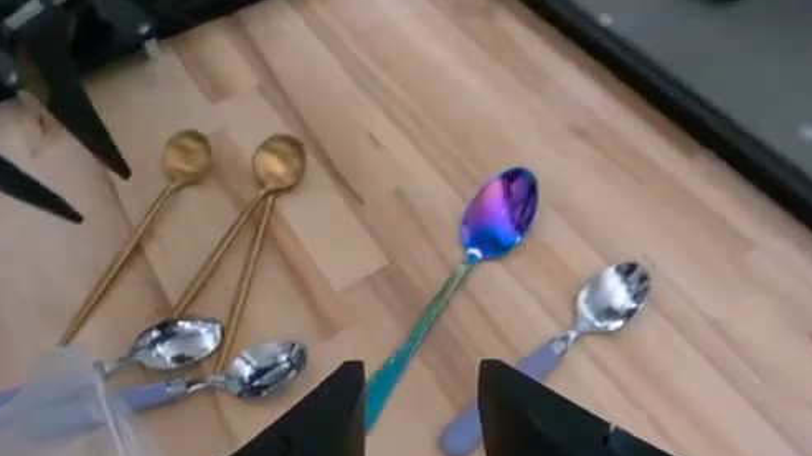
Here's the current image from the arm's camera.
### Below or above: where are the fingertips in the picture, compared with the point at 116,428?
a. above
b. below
a

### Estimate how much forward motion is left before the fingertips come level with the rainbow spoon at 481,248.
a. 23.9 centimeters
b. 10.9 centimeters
a

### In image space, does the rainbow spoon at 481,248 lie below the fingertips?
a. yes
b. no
b

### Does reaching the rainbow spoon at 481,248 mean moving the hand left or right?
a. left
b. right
b

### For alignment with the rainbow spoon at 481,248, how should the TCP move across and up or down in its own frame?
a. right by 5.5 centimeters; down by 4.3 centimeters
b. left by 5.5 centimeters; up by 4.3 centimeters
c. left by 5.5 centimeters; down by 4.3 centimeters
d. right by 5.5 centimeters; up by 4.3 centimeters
a

